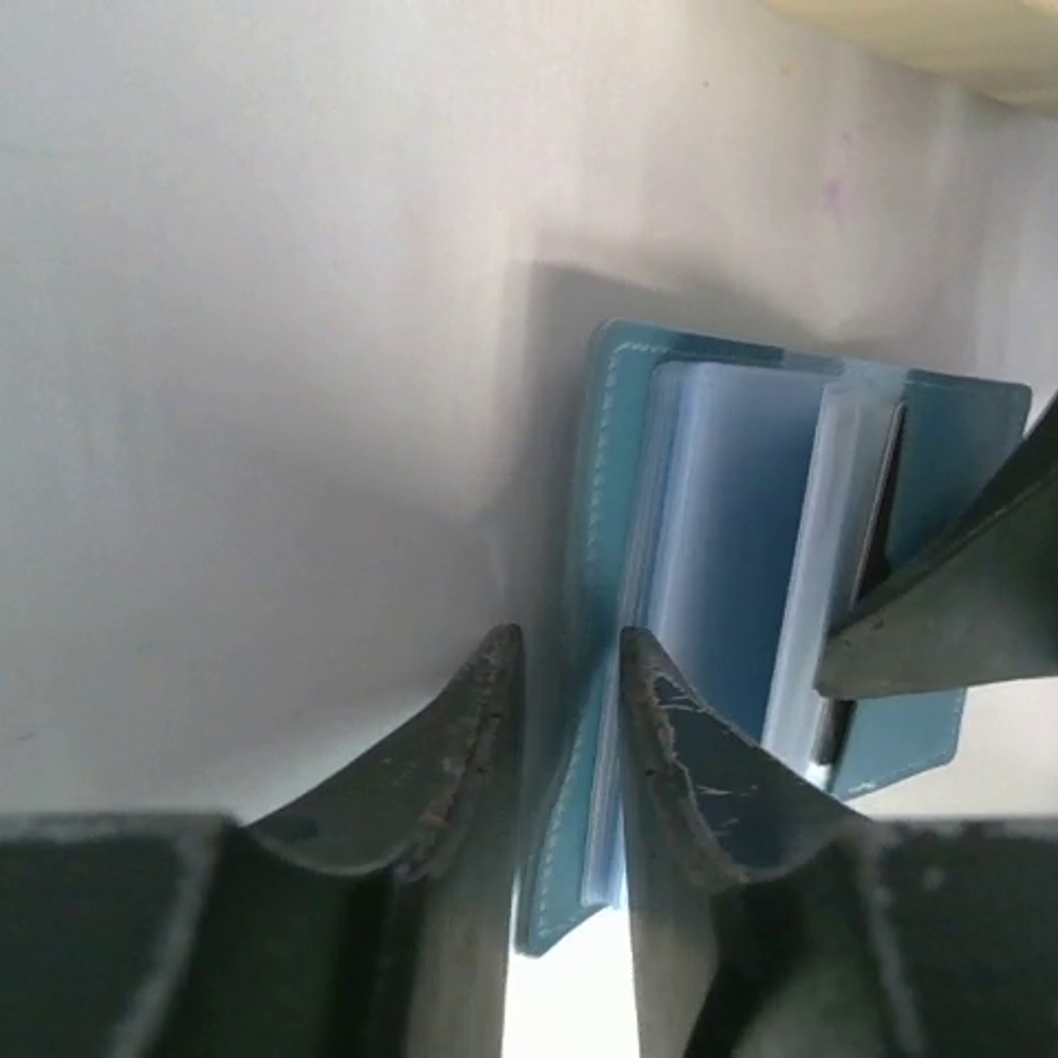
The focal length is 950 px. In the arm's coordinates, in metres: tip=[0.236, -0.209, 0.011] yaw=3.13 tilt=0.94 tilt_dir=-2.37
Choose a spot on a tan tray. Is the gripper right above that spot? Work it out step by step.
Tan tray: pixel (1037, 49)
Spot straight below the gripper: (552, 639)
Gap right in the image ~ 0.109 m
Gap up in the image ~ 0.097 m
Image right, in the arm's axes = (cos(yaw), sin(yaw)) = (cos(3.13), sin(3.13)) = (-1.000, 0.012)
Image up, in the arm's axes = (-sin(yaw), cos(yaw)) = (-0.012, -1.000)
Move = gap right * image right + gap up * image up = 0.109 * (-1.000, 0.012) + 0.097 * (-0.012, -1.000) = (-0.110, -0.096) m
Target = tip + move = (0.236, -0.209) + (-0.110, -0.096) = (0.126, -0.305) m
Length of the move = sqrt((-0.110)**2 + (-0.096)**2) = 0.146 m
Lined up (within 0.02 m)? 0.146 >= 0.02, so no
